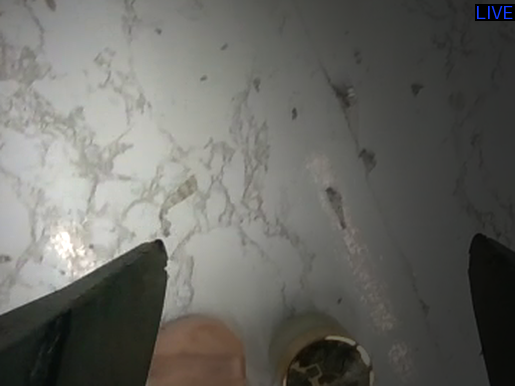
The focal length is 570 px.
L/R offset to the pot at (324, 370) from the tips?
0.1 in to the right.
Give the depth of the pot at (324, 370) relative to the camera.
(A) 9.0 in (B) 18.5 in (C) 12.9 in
C
